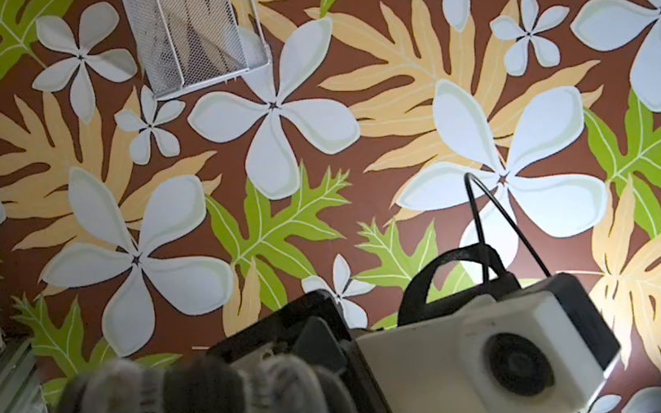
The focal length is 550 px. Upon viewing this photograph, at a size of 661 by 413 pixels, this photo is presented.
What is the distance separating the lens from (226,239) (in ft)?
2.461

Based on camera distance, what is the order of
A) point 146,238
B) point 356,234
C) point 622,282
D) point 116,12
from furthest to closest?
point 622,282 > point 356,234 > point 146,238 > point 116,12

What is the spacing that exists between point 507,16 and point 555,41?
0.069m

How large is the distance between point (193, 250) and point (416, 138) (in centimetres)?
33.2

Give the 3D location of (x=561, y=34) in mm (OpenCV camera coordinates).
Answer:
(284, -212, 785)

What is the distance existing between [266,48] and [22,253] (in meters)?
0.435

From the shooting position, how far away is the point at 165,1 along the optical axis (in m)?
0.675

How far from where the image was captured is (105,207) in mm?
714

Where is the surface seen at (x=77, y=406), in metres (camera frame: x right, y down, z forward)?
(-0.033, 0.024, 0.067)

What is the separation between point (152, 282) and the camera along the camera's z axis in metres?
0.743

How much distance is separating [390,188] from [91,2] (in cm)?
46.5

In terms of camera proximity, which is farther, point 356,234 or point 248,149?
point 356,234

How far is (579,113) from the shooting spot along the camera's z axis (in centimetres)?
80.9

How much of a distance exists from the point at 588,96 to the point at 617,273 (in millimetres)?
228

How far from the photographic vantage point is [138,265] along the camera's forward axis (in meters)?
0.736

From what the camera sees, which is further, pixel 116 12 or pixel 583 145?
pixel 583 145

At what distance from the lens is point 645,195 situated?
0.846m

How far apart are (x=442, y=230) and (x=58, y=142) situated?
53.6 cm

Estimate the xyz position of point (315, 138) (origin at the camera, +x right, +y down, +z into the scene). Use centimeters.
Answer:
(-2.7, -8.6, 74.6)

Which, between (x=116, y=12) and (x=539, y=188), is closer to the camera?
(x=116, y=12)

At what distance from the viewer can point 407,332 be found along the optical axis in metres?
0.235

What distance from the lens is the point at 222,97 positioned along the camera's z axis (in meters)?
0.714

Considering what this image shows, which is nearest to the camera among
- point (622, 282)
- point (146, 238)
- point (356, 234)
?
point (146, 238)
